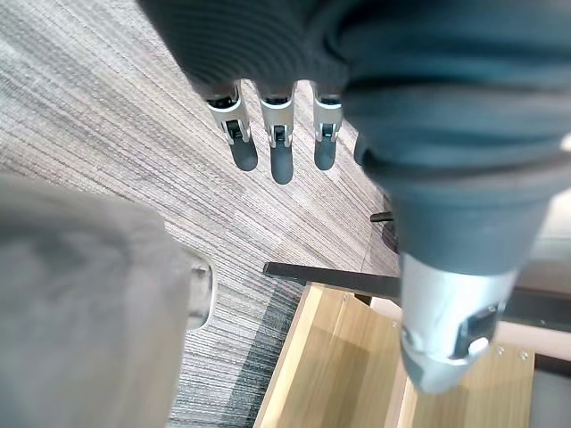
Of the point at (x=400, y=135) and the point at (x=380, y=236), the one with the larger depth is the point at (x=380, y=236).
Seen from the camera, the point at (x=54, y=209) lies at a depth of 15.2 centimeters.
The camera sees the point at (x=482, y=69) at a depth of 3.6 centimeters.
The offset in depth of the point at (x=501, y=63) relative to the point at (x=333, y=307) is -38.3 centimeters.
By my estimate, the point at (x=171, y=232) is 36.7 centimeters from the camera.
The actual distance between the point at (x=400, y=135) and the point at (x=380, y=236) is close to 71.6 centimeters.
